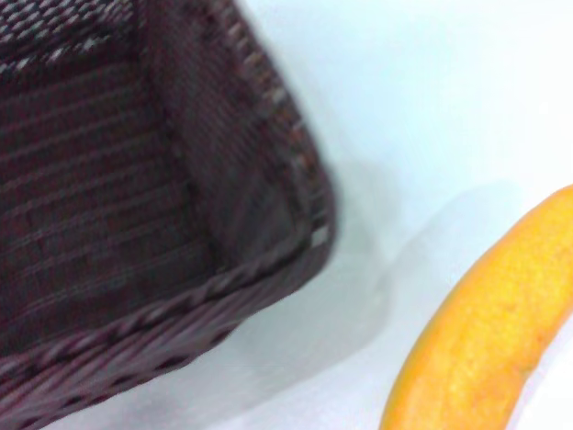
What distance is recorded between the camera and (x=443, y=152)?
1.104 feet

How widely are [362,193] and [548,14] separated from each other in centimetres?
18.9

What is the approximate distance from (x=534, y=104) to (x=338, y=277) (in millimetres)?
169

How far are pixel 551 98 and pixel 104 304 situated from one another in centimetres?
29.2

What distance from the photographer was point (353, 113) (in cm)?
35.1

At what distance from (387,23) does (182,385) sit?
268mm

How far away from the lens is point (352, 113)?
351 millimetres

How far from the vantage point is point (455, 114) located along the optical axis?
0.348 m

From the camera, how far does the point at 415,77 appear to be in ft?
1.188

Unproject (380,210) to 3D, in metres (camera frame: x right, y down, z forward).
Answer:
(0.054, -0.002, 0.321)

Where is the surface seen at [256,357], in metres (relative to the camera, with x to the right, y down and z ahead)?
(-0.015, 0.073, 0.286)

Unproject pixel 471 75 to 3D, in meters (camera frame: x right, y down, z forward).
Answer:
(0.119, -0.090, 0.361)

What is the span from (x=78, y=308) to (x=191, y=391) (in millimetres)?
74

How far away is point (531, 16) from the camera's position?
1.249 feet

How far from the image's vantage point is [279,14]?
1.280 ft

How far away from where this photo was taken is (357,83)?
1.187 ft

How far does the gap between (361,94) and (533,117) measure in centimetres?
10.6

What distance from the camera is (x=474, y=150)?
13.23 inches
